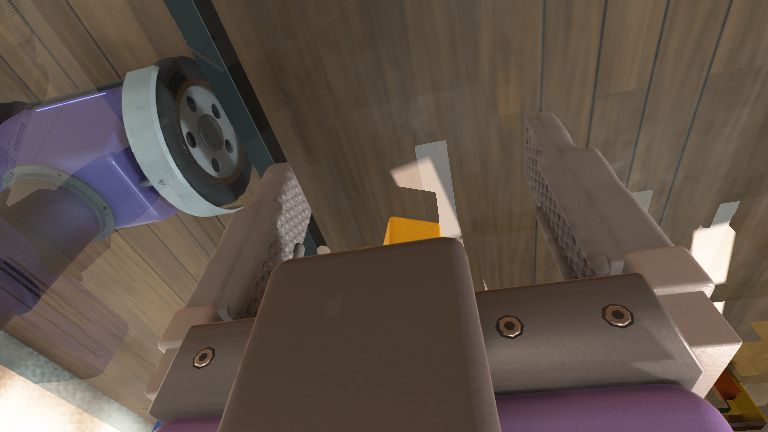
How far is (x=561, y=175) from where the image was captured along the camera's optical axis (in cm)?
10.9

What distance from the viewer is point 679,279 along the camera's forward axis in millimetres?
74

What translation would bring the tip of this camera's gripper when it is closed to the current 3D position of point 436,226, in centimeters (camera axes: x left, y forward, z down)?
(-1.8, 4.2, 2.6)

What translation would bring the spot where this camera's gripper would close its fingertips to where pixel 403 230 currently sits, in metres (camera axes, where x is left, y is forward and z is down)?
(0.000, 0.035, 0.028)

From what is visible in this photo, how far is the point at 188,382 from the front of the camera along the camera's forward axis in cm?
7.3

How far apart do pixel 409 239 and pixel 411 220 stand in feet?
0.049

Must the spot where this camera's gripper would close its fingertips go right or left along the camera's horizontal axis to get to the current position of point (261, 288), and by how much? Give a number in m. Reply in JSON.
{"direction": "left", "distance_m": 0.049}

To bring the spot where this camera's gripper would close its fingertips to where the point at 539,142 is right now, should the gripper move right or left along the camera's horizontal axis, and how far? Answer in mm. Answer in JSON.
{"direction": "right", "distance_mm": 43}

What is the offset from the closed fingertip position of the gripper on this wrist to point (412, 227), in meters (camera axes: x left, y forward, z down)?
(-0.005, 0.038, 0.026)

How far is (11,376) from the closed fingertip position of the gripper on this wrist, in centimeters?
253.4

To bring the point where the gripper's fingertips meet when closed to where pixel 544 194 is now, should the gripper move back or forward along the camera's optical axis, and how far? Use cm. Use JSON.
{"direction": "back", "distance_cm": 2.7}

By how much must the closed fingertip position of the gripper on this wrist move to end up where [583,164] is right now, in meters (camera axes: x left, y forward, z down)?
(-0.049, -0.048, 0.005)

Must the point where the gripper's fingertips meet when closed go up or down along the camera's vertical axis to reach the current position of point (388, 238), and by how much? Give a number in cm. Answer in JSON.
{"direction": "down", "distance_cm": 3.2}

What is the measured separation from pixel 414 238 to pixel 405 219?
0.57 inches

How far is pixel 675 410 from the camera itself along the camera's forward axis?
5.1 centimetres

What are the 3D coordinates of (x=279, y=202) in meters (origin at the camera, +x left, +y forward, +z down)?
(0.038, 0.136, -0.005)

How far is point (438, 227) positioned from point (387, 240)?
0.029 meters

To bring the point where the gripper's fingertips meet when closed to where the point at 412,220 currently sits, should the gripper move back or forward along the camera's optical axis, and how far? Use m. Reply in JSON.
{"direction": "forward", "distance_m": 0.042}

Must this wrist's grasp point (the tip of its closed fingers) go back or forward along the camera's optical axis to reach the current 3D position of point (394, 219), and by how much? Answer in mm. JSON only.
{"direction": "forward", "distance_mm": 40}

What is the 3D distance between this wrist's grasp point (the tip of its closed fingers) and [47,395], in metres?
2.641
